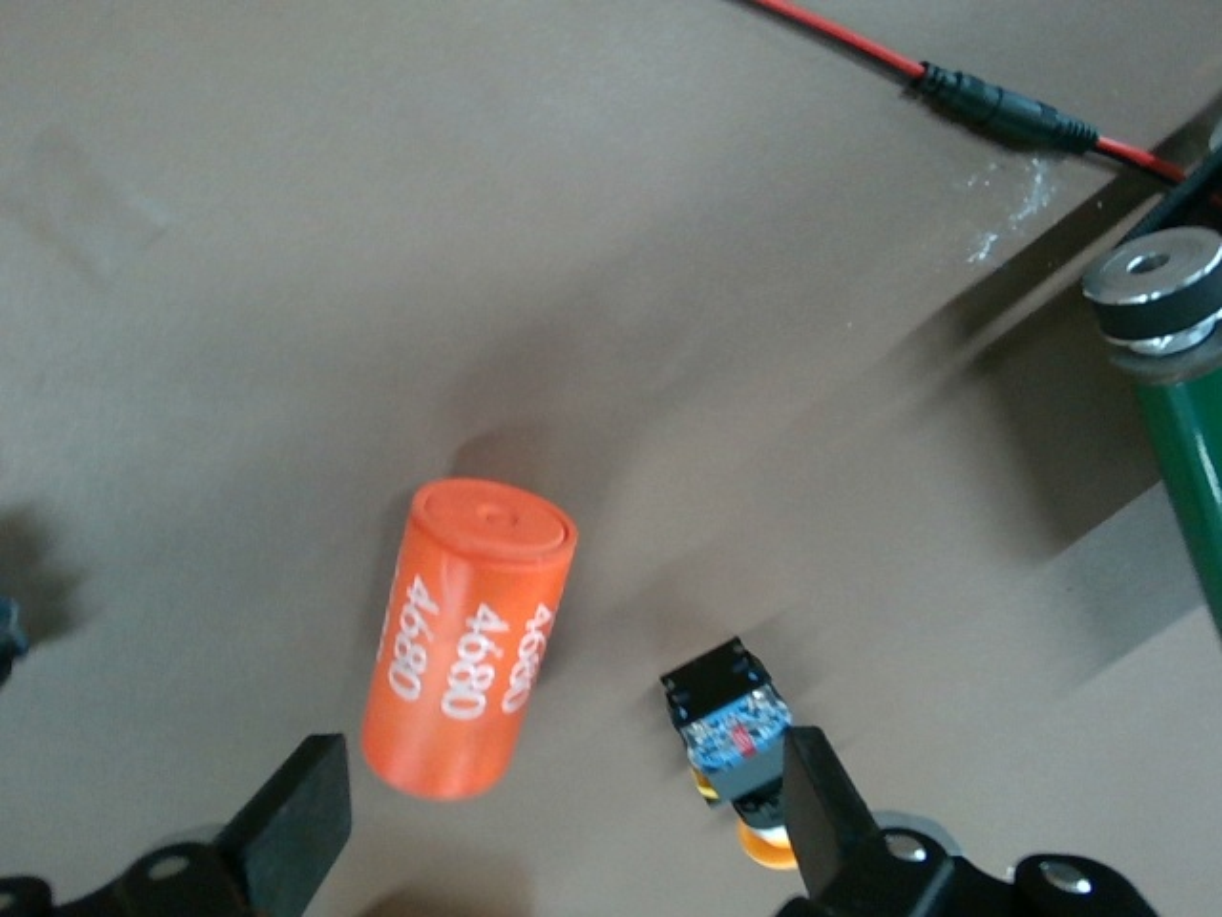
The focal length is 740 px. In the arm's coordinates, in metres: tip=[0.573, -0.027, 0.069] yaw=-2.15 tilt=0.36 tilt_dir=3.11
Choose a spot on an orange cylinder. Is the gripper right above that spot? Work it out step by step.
Orange cylinder: at (485, 554)
Where the gripper would land: (548, 633)
Offset right in the image ≈ -0.014 m
Offset up in the image ≈ 0.029 m
Image right, in the arm's axes = (cos(yaw), sin(yaw)) = (cos(-2.15), sin(-2.15)) = (-0.547, -0.837)
Image up, in the arm's axes = (-sin(yaw), cos(yaw)) = (0.837, -0.547)
Move = offset right × image right + offset up × image up = -0.014 × (-0.547, -0.837) + 0.029 × (0.837, -0.547) = (0.032, -0.004) m
Goal = tip + move = (0.573, -0.027) + (0.032, -0.004) = (0.605, -0.031) m
Distance to move = √(0.032² + (-0.004)²) = 0.032 m
Lined up (within 0.02 m)? 0.032 ≥ 0.02, so no
